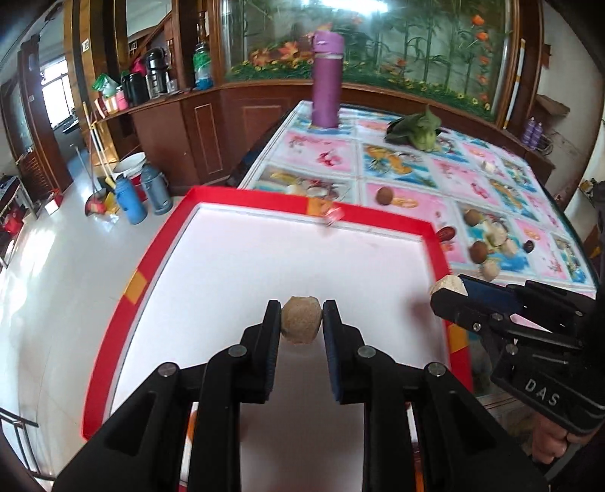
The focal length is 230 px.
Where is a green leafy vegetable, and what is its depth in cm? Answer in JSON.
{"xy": [416, 131], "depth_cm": 37.8}
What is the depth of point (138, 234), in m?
1.261
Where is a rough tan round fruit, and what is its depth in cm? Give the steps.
Pixel: (301, 324)
Endpoints: (301, 296), (301, 344)
Span in the image = 344 - 296 = 48 px
Real span ≈ 2.5 cm
Depth = focal length · real span / span in the image = 230 · 2.5 / 48 = 12.0 cm
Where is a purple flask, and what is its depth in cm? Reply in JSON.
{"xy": [327, 83], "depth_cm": 38.2}
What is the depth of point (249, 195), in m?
0.227
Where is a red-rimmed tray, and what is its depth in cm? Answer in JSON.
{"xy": [246, 195], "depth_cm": 22.8}
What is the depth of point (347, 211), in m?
0.225
